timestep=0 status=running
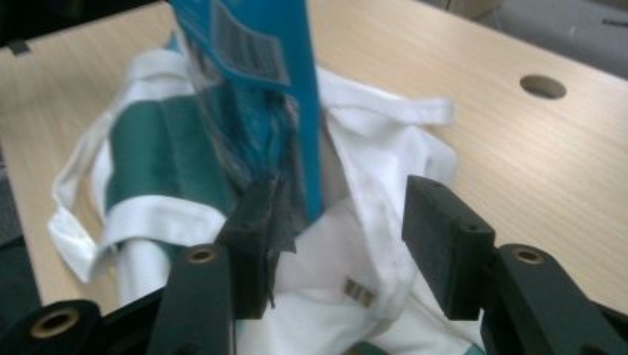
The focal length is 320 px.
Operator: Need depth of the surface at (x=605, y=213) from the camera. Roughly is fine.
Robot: 26cm
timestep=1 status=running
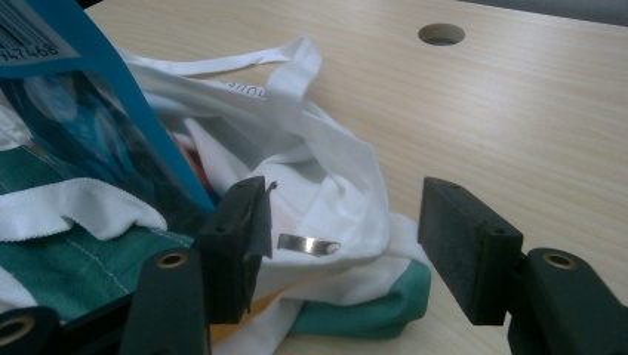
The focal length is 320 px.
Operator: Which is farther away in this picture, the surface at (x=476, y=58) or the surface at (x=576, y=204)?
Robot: the surface at (x=476, y=58)
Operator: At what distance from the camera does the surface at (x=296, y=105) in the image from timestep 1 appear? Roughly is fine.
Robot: 22cm
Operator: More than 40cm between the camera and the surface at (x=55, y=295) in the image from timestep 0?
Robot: no
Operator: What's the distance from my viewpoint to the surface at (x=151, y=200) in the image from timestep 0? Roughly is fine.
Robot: 22cm
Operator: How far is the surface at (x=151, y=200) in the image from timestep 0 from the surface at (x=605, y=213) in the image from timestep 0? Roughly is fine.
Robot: 35cm
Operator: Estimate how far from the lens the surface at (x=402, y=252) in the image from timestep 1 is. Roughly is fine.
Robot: 16cm
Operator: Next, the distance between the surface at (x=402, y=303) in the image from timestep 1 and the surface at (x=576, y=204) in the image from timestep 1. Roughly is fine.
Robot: 15cm
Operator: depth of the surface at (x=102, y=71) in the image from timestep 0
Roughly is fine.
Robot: 43cm
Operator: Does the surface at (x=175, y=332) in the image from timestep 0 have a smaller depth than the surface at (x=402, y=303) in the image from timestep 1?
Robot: yes
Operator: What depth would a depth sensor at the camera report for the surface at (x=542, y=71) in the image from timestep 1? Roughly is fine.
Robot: 29cm
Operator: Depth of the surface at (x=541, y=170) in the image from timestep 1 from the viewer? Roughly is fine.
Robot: 23cm
